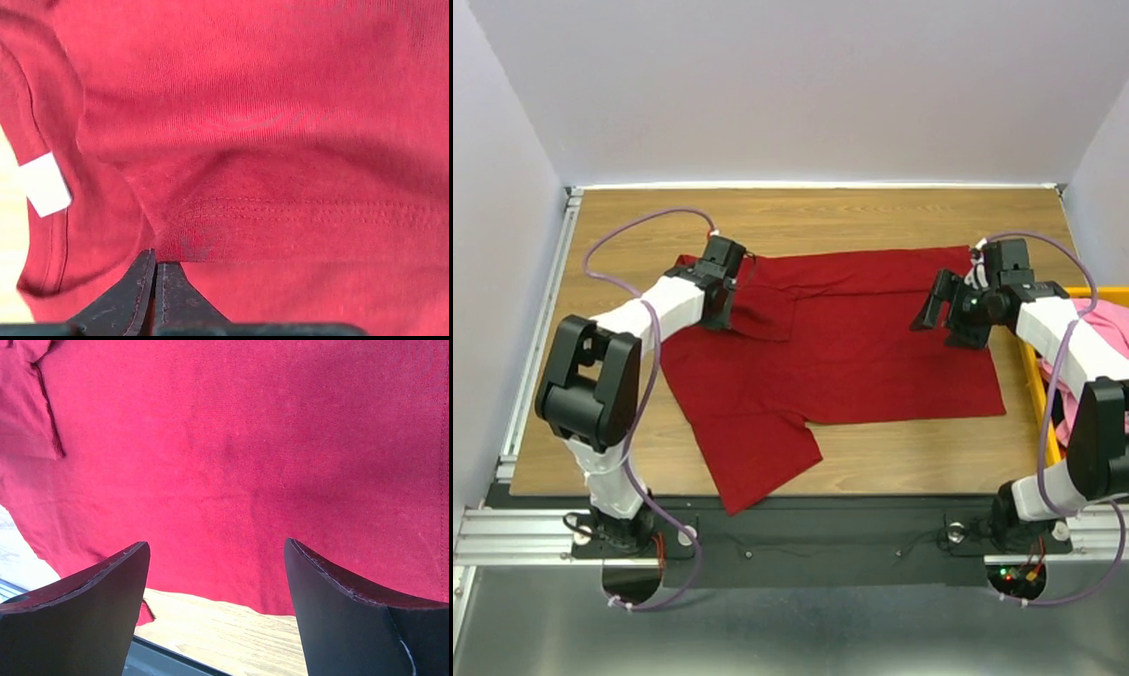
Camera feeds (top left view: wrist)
The Euclidean distance from the gripper fingertips to the white neck label at pixel column 46, row 186 is 7.5 centimetres.
